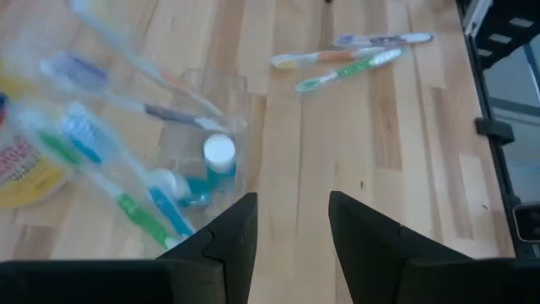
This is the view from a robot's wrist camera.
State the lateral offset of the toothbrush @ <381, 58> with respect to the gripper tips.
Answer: Right: 14.3cm
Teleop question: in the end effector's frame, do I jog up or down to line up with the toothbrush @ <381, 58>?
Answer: Up
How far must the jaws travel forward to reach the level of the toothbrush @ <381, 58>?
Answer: 31.0cm
